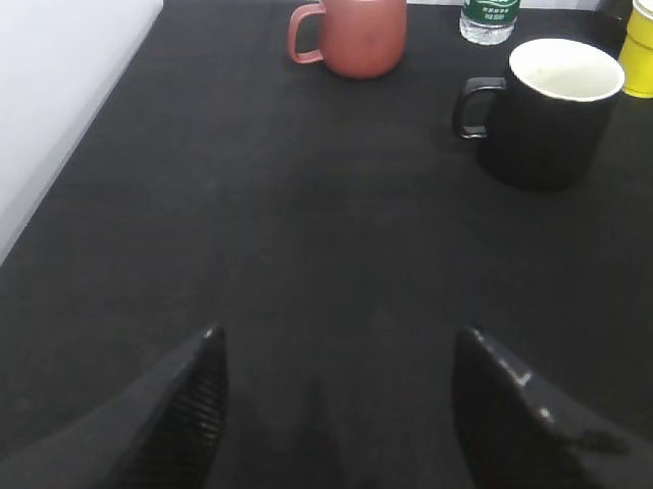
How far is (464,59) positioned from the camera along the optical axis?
533 mm

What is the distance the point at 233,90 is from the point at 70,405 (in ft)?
1.046

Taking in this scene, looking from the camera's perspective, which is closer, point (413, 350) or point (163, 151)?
point (413, 350)

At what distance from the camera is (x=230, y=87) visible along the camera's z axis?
0.496 metres

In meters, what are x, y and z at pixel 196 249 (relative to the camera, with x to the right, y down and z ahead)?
(-0.092, 0.015, 0.357)

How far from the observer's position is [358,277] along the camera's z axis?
1.109 feet

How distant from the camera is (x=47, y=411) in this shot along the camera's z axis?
11.02 inches

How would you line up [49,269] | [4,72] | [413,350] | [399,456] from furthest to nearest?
[4,72] > [49,269] > [413,350] > [399,456]

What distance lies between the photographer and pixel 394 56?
500 mm

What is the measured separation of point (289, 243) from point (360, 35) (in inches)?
8.89

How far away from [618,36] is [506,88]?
10.25 inches

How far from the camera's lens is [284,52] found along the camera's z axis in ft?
1.770

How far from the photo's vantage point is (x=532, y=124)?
36.5 cm

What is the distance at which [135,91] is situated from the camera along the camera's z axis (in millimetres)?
492

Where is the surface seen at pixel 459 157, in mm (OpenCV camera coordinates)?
(111, -59, 422)

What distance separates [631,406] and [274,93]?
0.380 m

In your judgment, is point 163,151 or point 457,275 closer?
point 457,275

